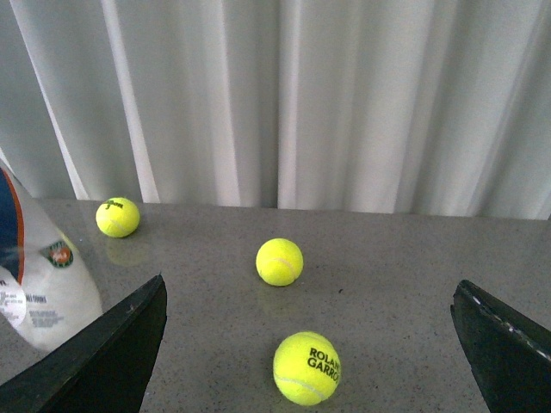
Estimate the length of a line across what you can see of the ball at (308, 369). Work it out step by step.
Real size ≈ 6.7 cm
Edge pixels: (273, 369), (341, 369)
Apparent size = 341 − 273 = 68 px
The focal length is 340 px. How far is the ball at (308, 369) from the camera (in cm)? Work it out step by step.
Depth = focal length × real size / apparent size = 340 × 6.7 / 68 = 33.5 cm
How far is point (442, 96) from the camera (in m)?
0.593
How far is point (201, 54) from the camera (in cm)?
55.7
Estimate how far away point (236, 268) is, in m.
0.530
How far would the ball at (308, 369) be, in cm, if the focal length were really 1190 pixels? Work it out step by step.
Depth = focal length × real size / apparent size = 1190 × 6.7 / 68 = 117.2 cm
